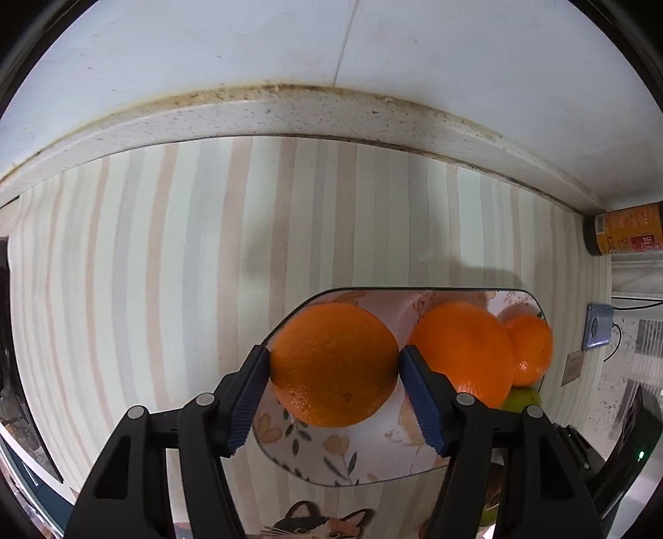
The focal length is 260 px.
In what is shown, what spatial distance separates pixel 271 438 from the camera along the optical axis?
14.8cm

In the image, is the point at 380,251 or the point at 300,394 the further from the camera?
the point at 380,251

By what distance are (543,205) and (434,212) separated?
0.17m

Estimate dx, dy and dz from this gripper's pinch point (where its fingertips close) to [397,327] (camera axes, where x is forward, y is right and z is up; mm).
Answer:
(32, 42, 4)

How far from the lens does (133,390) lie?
6.01 inches

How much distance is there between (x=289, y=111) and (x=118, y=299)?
194 millimetres

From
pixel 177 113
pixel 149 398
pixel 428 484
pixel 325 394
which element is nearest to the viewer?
pixel 325 394

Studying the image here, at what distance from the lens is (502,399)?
11.4 cm

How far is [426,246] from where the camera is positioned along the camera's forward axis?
0.618ft

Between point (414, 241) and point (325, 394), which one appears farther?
point (414, 241)

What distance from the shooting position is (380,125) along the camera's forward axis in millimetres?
156

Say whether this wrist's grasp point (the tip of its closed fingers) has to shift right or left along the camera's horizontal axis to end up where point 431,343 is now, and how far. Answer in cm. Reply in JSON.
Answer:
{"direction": "right", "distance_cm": 5.4}

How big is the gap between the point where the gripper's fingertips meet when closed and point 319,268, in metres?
0.06

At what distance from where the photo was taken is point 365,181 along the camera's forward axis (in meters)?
0.18

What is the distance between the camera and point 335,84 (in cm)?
12.9

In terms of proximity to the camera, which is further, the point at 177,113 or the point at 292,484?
the point at 292,484

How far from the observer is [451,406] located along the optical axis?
70mm

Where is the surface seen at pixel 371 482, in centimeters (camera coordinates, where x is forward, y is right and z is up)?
(15.5, 3.0, -16.0)

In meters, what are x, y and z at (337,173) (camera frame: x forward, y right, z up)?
(0.177, 0.003, 0.080)

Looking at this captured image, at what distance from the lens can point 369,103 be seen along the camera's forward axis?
0.451 feet

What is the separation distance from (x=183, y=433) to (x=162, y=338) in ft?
0.45

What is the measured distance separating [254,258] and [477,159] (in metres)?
0.21

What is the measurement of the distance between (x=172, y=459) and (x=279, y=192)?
0.26 metres

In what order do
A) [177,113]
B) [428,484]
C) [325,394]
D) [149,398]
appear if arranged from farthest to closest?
[428,484] > [149,398] > [177,113] > [325,394]

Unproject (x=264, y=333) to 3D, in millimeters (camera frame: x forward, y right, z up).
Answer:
(171, -48, -36)

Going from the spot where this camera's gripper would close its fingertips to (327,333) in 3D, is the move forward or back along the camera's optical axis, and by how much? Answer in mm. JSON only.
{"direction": "back", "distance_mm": 25}

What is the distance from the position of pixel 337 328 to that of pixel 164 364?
150mm
